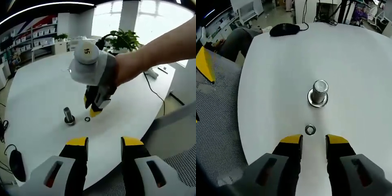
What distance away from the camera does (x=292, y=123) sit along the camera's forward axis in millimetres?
160

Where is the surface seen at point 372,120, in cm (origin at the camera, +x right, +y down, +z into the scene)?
(17.1, 5.3, 12.6)

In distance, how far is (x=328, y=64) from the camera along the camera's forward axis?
0.595ft

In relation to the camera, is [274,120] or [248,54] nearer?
[274,120]

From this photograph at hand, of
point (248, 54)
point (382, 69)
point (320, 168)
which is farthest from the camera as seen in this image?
point (248, 54)

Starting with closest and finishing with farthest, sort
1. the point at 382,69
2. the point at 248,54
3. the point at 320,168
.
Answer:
the point at 320,168 < the point at 382,69 < the point at 248,54

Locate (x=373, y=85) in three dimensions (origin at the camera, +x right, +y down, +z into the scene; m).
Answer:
(0.199, -0.033, 0.146)

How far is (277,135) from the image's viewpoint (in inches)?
6.22

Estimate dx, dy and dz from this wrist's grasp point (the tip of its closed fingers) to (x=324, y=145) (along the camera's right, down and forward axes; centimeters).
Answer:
(1.8, 3.7, 1.3)

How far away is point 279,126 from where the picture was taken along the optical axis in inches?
6.39

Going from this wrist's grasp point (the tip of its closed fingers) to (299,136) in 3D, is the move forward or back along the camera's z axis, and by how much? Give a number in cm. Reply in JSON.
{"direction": "back", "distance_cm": 2.2}

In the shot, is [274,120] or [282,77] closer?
[274,120]

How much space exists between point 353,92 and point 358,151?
0.133m

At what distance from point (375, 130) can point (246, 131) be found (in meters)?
0.301

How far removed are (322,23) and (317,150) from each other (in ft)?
1.410

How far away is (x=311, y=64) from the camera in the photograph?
0.189 meters

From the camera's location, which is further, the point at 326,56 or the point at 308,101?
the point at 326,56

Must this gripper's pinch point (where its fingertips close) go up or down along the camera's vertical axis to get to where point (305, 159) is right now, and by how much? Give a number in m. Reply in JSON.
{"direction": "down", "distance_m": 0.067}

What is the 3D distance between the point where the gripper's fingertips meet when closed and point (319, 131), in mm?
26

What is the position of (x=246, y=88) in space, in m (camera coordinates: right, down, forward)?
(-0.128, -0.023, 0.203)

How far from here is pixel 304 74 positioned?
0.603 feet

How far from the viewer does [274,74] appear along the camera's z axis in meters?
0.197

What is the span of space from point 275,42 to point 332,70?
0.202 meters

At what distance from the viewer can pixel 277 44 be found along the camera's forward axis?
231 mm

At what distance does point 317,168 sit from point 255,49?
1.246ft

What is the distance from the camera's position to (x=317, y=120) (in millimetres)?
153
